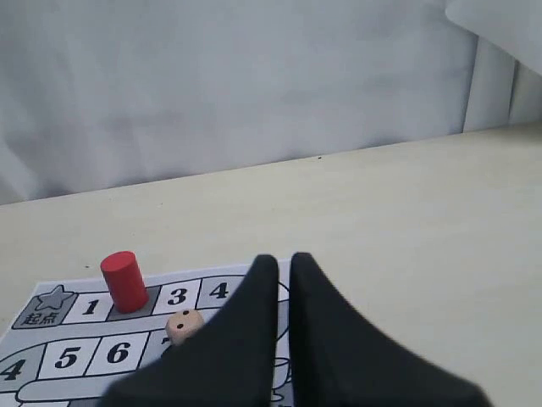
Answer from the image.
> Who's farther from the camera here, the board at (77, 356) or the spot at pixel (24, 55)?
The spot at pixel (24, 55)
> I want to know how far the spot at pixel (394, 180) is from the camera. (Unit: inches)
24.6 inches
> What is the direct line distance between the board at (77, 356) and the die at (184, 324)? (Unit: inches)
4.2 inches
